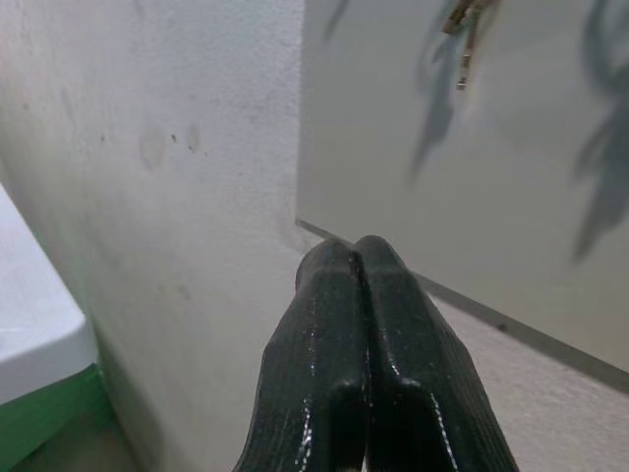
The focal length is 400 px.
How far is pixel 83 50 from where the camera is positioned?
0.53 m

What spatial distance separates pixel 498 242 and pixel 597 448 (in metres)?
0.10

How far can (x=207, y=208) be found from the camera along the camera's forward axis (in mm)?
374

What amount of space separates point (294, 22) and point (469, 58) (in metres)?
0.11

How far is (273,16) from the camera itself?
24.2 centimetres

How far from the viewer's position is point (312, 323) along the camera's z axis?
66 mm

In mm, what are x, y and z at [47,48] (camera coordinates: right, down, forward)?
(-440, -306, 665)

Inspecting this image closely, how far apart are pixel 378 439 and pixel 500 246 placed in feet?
0.44

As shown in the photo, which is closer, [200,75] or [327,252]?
[327,252]

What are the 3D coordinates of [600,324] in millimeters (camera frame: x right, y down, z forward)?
(109, 35, 152)

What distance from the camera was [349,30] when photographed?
0.20m

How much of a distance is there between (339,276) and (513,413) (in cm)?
16.8

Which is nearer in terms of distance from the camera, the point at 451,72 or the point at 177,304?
the point at 451,72

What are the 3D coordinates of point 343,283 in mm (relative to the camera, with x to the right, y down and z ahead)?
(6, 9, 74)

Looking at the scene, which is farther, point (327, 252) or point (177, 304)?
point (177, 304)

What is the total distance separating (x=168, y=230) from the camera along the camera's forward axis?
464mm

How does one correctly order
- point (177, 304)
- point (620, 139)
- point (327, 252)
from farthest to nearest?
point (177, 304), point (620, 139), point (327, 252)

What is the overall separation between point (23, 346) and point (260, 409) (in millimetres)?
348

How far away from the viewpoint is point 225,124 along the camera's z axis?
0.31m

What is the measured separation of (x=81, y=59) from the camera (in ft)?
1.79

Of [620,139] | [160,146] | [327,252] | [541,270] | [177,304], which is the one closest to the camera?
[327,252]

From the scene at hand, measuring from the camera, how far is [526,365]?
180mm

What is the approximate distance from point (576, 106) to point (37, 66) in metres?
0.89
